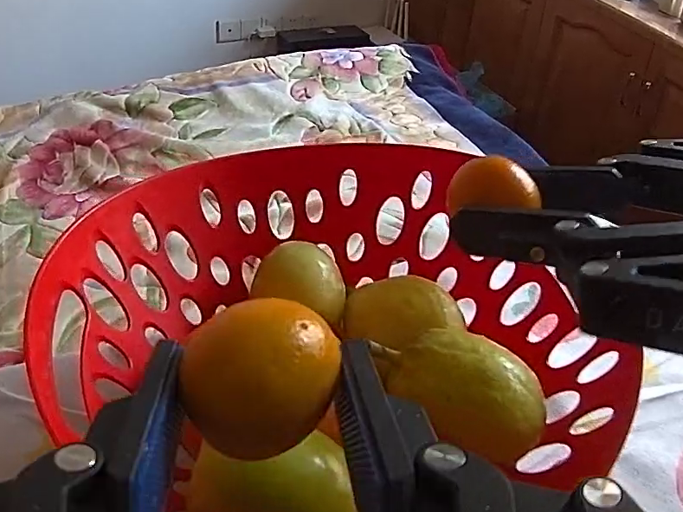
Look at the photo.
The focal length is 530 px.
The green fruit at (483,401), as compared with the yellow fruit at (257,378), is found further to the right in the image.
Along the image's vertical axis, the green fruit at (483,401) is displaced from the red perforated basket at (175,249) in this direction: down.
Vertical direction in the photo, the yellow fruit at (257,378) to the red perforated basket at (175,249): up.
Pushing the red perforated basket at (175,249) to the yellow fruit at (257,378) moves it, in depth from the camera, closer
